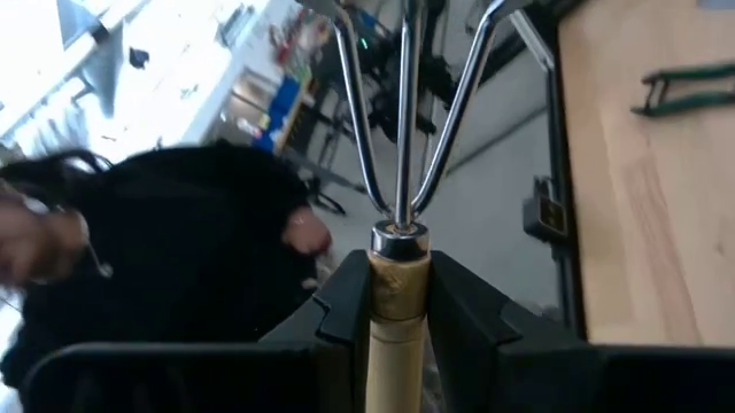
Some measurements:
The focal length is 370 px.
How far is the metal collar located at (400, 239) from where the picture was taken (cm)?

approx. 9.1 cm

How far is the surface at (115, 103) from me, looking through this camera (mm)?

approx. 3647 mm

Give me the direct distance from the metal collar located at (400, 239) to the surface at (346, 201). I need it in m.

approx. 3.849 m

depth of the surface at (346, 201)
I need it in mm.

approx. 3934 mm

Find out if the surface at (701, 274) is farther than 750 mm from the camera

no

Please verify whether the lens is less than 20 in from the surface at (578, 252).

yes

